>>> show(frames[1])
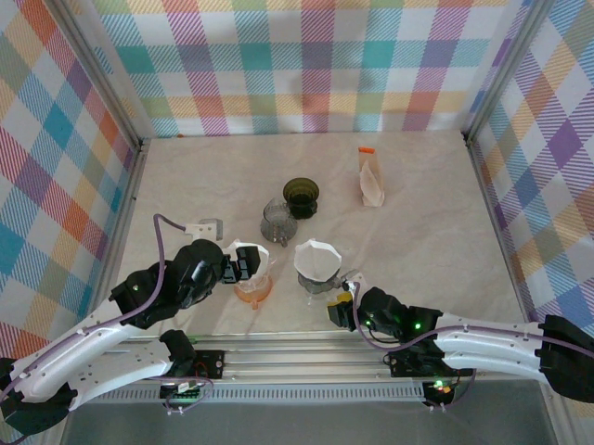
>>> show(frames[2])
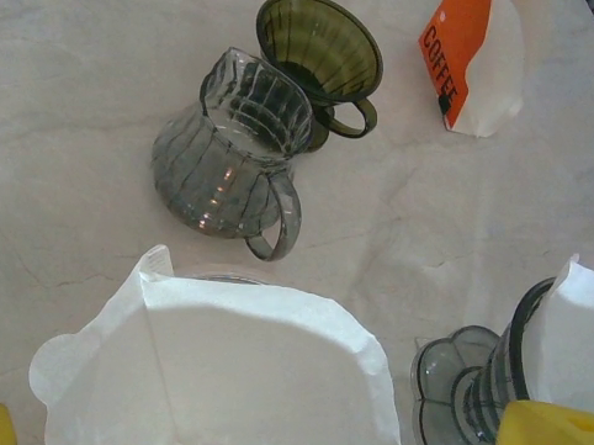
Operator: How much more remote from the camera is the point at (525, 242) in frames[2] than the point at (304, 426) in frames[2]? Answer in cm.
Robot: 32.6 cm
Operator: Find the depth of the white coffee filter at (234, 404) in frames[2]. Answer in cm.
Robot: 18.7 cm
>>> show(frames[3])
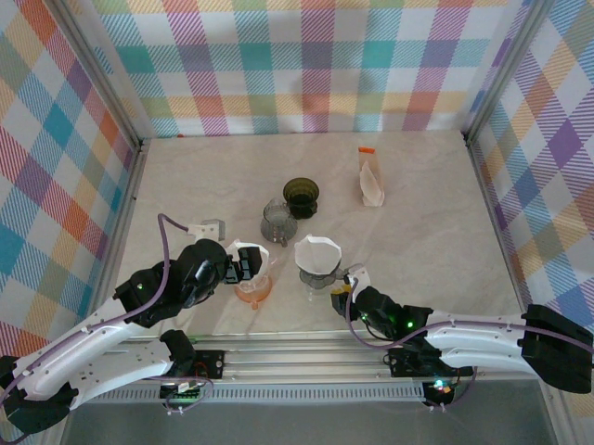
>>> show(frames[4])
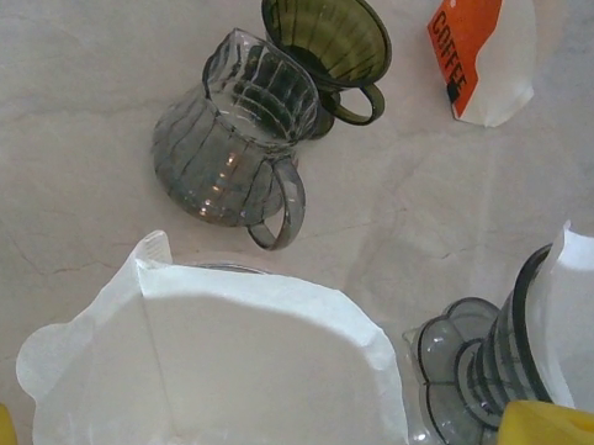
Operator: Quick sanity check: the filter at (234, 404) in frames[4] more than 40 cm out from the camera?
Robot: no
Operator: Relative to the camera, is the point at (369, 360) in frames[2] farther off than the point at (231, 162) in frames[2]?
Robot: no
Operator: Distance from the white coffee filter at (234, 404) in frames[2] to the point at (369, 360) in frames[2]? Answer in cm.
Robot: 5.8 cm
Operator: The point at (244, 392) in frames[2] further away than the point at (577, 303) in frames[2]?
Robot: no
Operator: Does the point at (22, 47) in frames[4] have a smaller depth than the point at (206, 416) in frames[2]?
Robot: no
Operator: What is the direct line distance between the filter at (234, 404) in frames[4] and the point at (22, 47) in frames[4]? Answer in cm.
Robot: 31.1 cm
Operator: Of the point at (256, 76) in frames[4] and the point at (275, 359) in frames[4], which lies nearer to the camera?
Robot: the point at (275, 359) in frames[4]
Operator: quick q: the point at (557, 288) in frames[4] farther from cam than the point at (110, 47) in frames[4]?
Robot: no
